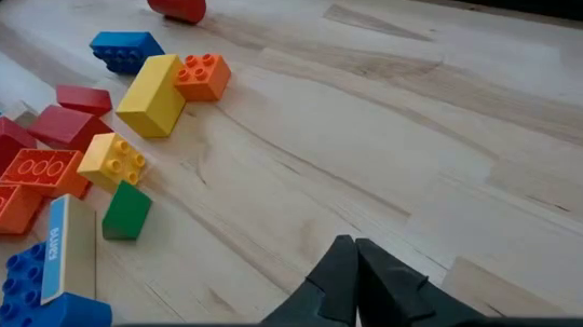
[request] Measure the gap from the fingertips to the green block located at (126, 210). Measure in mm. Answer in a sentence.
[reply] Measured from the fingertips, the green block located at (126, 210) is 182 mm away.
[request] how much to nudge the hand left or right for the blue brick located at (37, 308)
Measure in mm. Answer in a sentence.
[reply] The side offset from the fingertips to the blue brick located at (37, 308) works out to 175 mm left.
[request] how far do I still have to push forward to be even with the blue brick located at (37, 308)
Measure in mm. Answer in a sentence.
[reply] Measured along the approach axis, the fingertips are short of the blue brick located at (37, 308) by 67 mm.
[request] In this wrist-cam shot, is the yellow studded brick located at (113, 158) right of the fingers? Write 1 for yes and 0 for no.
[reply] 0
[request] Which one, up or down in the camera frame, makes the tool point straight at the blue brick located at (37, 308)? Answer in a sentence.
[reply] In the wrist camera image, pointing straight at the blue brick located at (37, 308) requires the gripper to move down.
